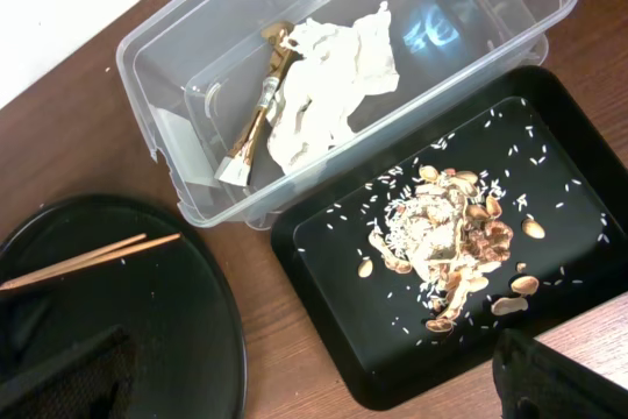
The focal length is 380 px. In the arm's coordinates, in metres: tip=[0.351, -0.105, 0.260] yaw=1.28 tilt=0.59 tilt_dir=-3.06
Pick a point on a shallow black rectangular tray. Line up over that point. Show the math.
Shallow black rectangular tray: at (394, 359)
Spot straight below the gripper: (381, 279)
Error right in the picture ≈ 0.010 m
Error up in the picture ≈ -0.071 m
Picture right, in the arm's axes = (cos(yaw), sin(yaw)) = (cos(1.28), sin(1.28)) = (0.287, 0.958)
Picture up, in the arm's axes = (-sin(yaw), cos(yaw)) = (-0.958, 0.287)
Move = error right × picture right + error up × picture up = 0.010 × (0.287, 0.958) + (-0.071) × (-0.958, 0.287) = (0.071, -0.011) m
Target = tip + move = (0.351, -0.105) + (0.071, -0.011) = (0.422, -0.116) m
Length of the move = √(0.071² + (-0.011)²) = 0.072 m
Lined up before moving (within 0.02 m)? 0.072 ≥ 0.02, so no
